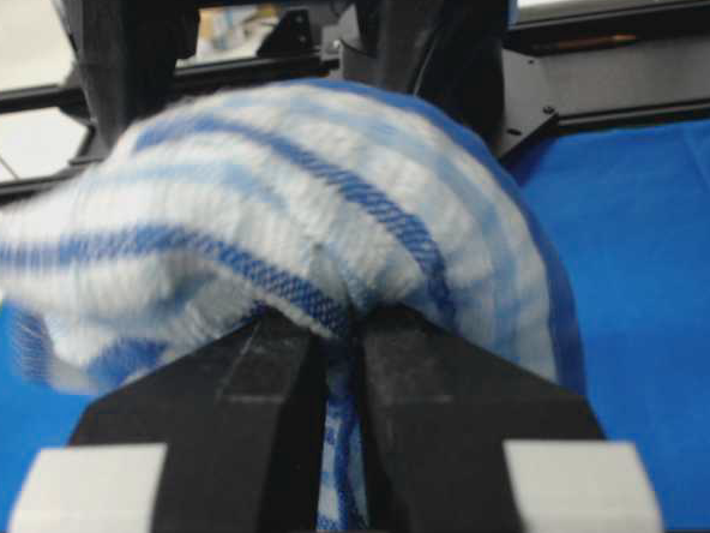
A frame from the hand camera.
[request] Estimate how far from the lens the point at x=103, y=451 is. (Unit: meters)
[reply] 0.078 m.
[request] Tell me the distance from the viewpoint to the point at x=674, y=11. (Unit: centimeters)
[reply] 78.3 cm.
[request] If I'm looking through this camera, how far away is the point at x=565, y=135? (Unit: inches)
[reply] 26.3 in.
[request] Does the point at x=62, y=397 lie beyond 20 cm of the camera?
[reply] Yes.
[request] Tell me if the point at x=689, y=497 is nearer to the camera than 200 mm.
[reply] No.
